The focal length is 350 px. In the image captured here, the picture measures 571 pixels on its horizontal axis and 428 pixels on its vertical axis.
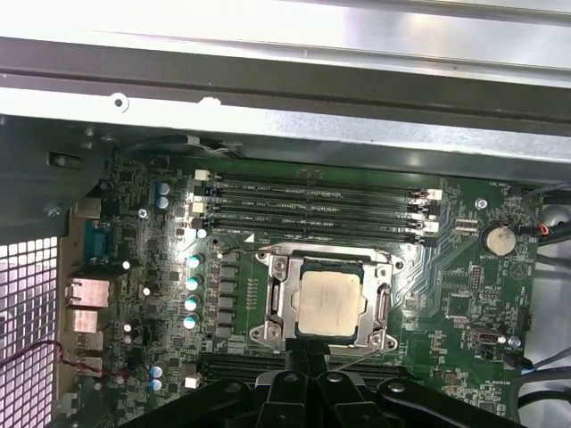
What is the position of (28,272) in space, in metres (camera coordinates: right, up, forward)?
(-0.135, -0.028, 0.184)

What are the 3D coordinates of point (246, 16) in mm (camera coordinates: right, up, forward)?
(-29, 149, 259)

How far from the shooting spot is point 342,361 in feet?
0.82

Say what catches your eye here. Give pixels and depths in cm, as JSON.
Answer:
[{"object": "green motherboard", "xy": [464, 294], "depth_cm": 25.0}, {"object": "round coin battery", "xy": [499, 238], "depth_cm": 24.1}, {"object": "metal-framed socket", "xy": [279, 294], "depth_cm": 24.1}, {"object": "cpu", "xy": [332, 300], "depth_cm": 24.0}]

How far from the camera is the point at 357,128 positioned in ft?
0.30

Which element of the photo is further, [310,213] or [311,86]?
[310,213]

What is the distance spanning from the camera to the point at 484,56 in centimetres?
26.3

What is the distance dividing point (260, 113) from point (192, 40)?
0.21 metres

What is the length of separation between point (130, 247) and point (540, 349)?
31.4 centimetres

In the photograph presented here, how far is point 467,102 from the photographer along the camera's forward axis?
91mm

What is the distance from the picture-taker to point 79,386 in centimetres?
23.5

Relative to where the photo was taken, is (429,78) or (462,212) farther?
(462,212)

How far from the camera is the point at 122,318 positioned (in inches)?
9.70

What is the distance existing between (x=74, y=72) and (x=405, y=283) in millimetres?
227

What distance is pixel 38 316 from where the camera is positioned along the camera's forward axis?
19.3 cm

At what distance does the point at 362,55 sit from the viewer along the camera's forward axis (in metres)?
0.26

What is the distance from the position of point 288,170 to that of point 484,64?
0.17 metres

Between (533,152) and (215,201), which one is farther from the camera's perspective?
(215,201)
